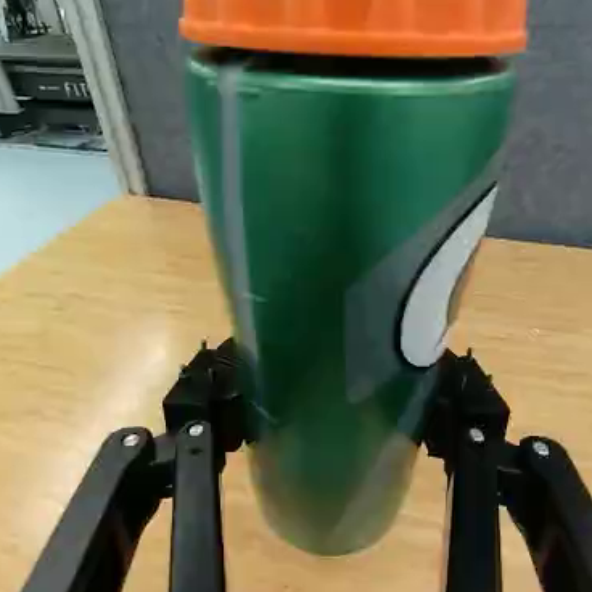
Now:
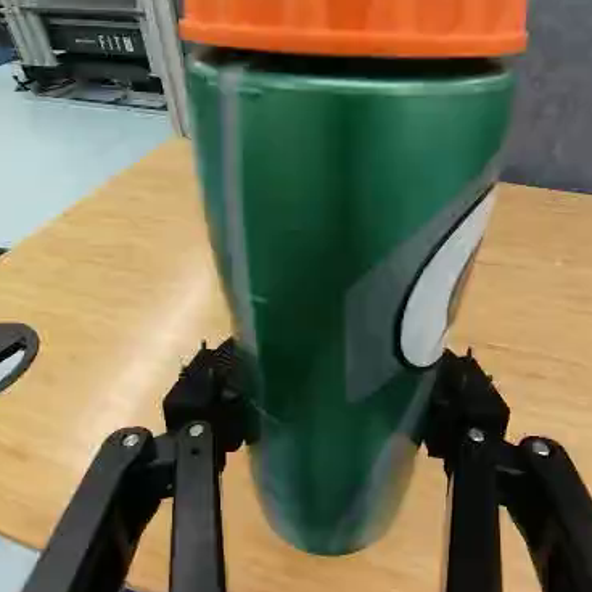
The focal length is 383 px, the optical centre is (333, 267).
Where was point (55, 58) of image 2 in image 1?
[17, 105]
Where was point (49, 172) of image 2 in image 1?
[5, 222]
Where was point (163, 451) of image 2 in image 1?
on the gripper
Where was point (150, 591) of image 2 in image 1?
out of view
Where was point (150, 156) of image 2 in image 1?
[89, 218]
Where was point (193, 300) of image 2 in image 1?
[115, 403]
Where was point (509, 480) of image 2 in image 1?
on the gripper
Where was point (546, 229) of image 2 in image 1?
[521, 289]
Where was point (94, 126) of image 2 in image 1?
[57, 172]
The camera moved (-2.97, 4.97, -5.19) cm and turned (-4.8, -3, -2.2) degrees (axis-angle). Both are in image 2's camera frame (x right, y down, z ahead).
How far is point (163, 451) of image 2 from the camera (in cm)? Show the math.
Same point in image 1: it moves with the camera, so can't triangulate
Depth ≈ 12.0 cm
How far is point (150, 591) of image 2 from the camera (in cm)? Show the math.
Same point in image 1: out of view, so can't triangulate
Depth ≈ 22.5 cm
